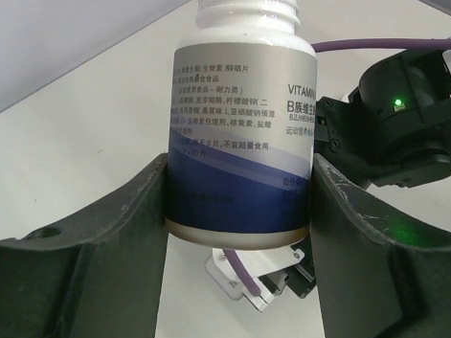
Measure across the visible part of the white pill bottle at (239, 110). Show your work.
Real size ≈ 4.7 cm
Opposite edges: (171, 107), (314, 115)
Size in pixels = √((314 - 171)² + (115 - 107)²) = 143 px
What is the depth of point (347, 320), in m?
0.08
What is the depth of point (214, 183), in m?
0.11
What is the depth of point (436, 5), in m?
0.80
